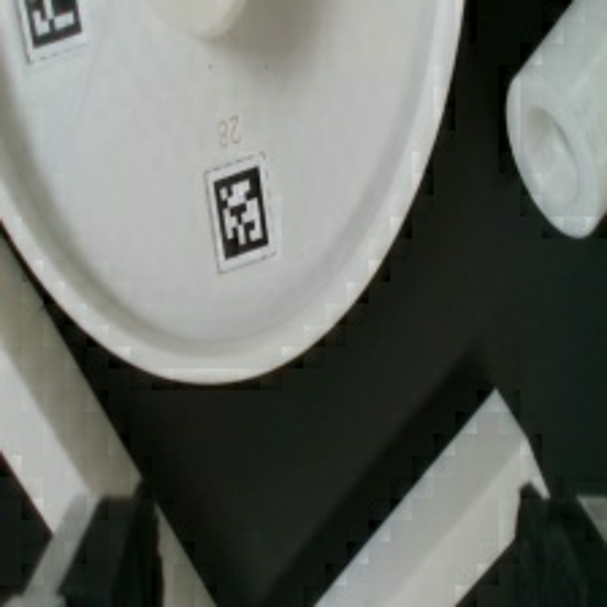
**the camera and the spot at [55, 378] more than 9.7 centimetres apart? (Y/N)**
Y

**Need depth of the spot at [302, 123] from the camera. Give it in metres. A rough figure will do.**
From the viewpoint of this photo, the spot at [302, 123] is 0.18 metres away.

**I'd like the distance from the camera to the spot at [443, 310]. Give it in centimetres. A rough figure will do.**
Looking through the camera, the spot at [443, 310] is about 20 centimetres away.

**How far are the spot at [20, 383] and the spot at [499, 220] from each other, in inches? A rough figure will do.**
distance from the spot at [20, 383] to the spot at [499, 220] is roughly 8 inches

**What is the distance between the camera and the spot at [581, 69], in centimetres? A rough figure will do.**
The spot at [581, 69] is at a depth of 15 centimetres.

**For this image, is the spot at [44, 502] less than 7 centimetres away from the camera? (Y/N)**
N

